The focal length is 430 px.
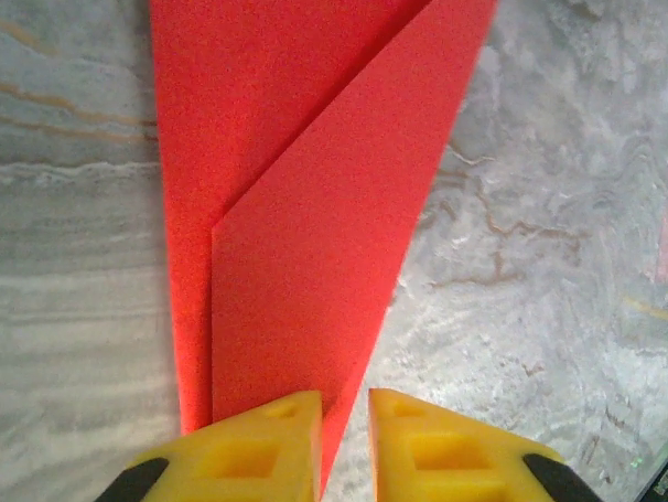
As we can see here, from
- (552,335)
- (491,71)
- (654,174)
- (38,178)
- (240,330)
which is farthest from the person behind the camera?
(654,174)

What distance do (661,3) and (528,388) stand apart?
0.536 feet

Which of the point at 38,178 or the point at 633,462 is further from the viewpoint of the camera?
the point at 633,462

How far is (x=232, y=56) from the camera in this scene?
72 mm

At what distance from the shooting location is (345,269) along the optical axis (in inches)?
3.74

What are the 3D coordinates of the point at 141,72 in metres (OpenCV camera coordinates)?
(-0.030, -0.028, 0.066)

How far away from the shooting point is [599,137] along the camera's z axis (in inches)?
6.29

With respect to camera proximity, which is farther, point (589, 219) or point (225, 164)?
point (589, 219)

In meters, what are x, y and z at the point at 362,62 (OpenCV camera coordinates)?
(0.006, -0.038, 0.087)

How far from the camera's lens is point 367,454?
11.3cm

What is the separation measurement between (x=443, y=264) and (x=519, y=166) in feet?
0.139

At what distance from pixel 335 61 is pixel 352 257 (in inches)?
1.58

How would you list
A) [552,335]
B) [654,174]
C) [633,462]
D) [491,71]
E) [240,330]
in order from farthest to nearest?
[633,462] > [654,174] > [552,335] > [491,71] > [240,330]

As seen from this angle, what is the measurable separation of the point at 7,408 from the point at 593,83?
0.184 m

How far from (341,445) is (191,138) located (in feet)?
0.260

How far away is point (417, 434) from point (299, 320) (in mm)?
32

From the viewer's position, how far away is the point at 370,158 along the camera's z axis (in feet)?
0.307

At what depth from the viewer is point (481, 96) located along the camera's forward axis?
115 mm

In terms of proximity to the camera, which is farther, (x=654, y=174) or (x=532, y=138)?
(x=654, y=174)

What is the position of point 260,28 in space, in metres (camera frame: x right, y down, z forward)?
(-0.013, -0.038, 0.074)

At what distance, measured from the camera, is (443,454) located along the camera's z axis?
71mm

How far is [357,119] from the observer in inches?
3.52

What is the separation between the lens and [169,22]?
0.065 metres
